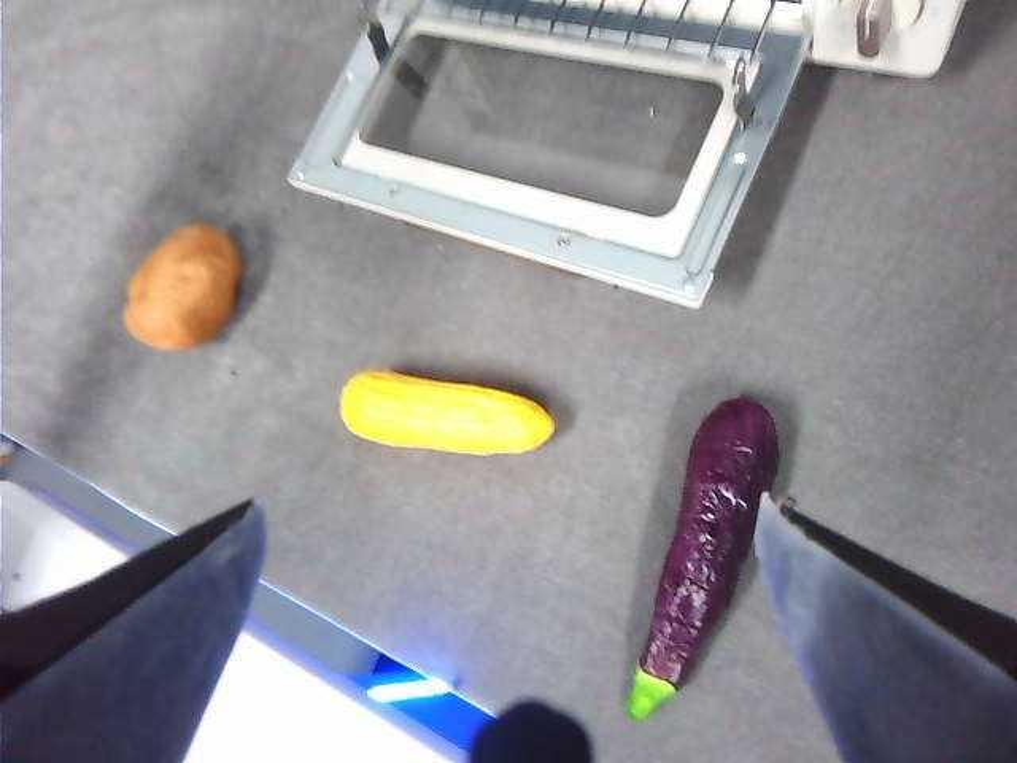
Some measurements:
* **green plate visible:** Nope
